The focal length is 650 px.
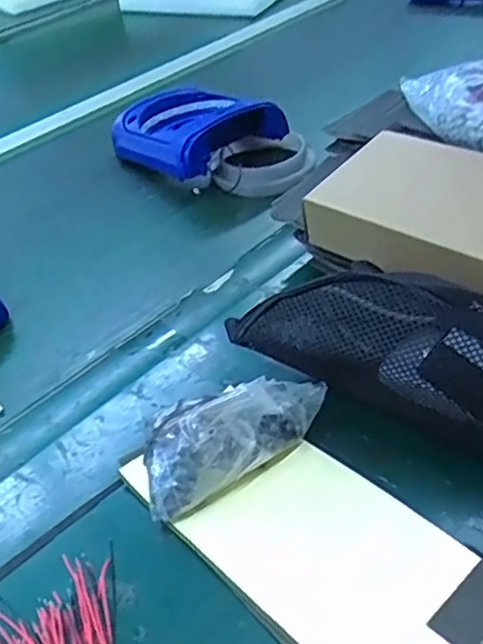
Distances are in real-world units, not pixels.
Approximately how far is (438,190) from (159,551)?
15.89 inches

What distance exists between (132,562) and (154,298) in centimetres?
30.0

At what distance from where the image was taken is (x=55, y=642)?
0.40 m

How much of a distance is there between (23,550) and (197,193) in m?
0.50

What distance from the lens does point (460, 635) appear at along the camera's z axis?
367 mm

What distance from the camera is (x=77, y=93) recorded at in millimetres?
1524

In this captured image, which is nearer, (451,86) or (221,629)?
(221,629)

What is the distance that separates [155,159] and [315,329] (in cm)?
40.3

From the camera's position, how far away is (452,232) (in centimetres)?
64.1

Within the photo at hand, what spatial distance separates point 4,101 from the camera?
1560 mm

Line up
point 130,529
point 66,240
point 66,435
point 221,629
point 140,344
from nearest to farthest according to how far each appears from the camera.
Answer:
1. point 221,629
2. point 130,529
3. point 66,435
4. point 140,344
5. point 66,240

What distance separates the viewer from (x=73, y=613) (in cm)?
41.1

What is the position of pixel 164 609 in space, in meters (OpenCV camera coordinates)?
(-0.050, 0.186, 0.410)

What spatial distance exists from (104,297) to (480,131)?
0.40m

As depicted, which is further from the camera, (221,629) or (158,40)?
(158,40)

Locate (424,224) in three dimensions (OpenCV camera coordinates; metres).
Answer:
(0.182, -0.096, 0.658)

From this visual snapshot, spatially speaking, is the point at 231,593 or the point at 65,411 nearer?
the point at 231,593

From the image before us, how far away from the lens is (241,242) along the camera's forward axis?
718 mm

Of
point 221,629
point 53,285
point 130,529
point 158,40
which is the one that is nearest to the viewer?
point 221,629

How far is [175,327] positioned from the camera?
2.050 ft

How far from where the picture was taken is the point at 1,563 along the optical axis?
45.1 cm

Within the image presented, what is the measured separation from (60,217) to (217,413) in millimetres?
497

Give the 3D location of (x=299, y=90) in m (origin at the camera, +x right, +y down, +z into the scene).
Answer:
(0.119, -0.473, 1.369)
